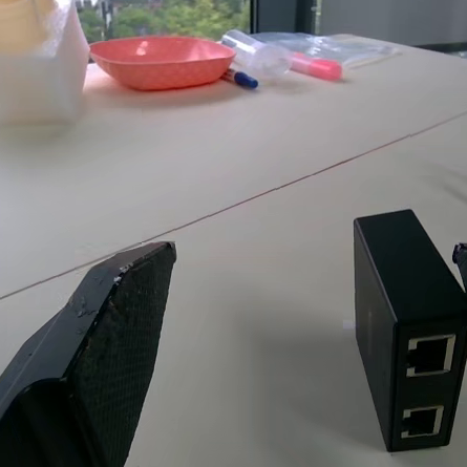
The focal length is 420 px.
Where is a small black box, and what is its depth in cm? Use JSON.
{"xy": [403, 325], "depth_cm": 9.6}
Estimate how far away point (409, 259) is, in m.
0.116
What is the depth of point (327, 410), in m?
0.136
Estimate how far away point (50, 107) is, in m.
0.354
